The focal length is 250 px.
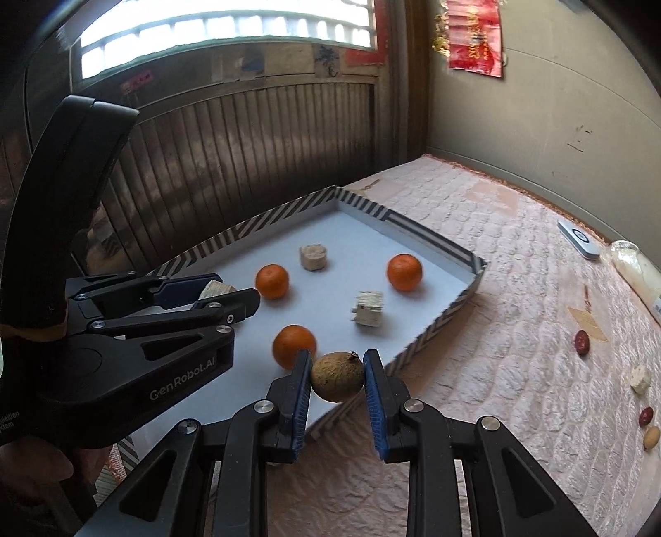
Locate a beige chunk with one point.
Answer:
(640, 378)

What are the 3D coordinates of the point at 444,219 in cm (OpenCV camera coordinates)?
(16.0, -10.6, 32.7)

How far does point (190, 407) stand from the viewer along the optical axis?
0.521 feet

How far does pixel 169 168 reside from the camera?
0.935 feet

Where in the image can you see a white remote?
(578, 239)

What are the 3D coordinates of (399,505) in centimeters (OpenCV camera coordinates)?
(4.1, 12.8, 11.0)

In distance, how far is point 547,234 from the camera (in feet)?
0.999

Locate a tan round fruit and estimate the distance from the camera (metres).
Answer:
[338,376], 0.104 metres

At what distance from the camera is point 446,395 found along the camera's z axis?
16.0 cm

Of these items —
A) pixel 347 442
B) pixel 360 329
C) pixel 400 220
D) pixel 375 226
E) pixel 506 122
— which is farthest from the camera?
pixel 506 122

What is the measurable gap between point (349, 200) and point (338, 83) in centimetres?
34.8

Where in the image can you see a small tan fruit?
(650, 436)

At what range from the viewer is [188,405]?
0.524ft

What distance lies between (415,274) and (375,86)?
560 mm

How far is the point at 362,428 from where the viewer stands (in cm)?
15.0

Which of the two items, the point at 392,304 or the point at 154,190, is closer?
the point at 392,304

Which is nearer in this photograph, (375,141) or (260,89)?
(260,89)

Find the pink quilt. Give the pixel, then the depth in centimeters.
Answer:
(495, 331), 19.4 centimeters

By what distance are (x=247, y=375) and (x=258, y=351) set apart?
0.074 feet

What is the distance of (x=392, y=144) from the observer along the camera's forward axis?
63.8 centimetres

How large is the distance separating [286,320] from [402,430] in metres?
0.159

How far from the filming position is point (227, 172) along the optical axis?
1.197 ft
